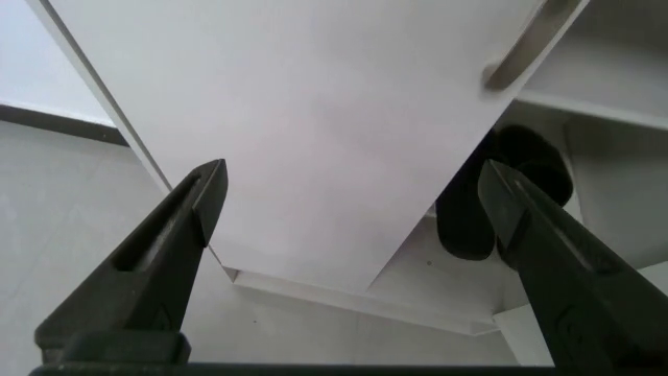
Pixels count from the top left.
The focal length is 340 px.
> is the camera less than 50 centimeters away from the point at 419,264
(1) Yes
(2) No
(2) No
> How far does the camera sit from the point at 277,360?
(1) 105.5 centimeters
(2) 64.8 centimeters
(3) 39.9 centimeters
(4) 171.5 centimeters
(2) 64.8 centimeters
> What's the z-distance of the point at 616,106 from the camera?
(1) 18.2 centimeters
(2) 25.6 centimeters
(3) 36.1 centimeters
(2) 25.6 centimeters
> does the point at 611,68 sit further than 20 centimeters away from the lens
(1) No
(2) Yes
(2) Yes
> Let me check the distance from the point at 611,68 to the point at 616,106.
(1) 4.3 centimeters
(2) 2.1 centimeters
(1) 4.3 centimeters
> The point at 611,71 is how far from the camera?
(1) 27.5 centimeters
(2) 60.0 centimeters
(1) 27.5 centimeters
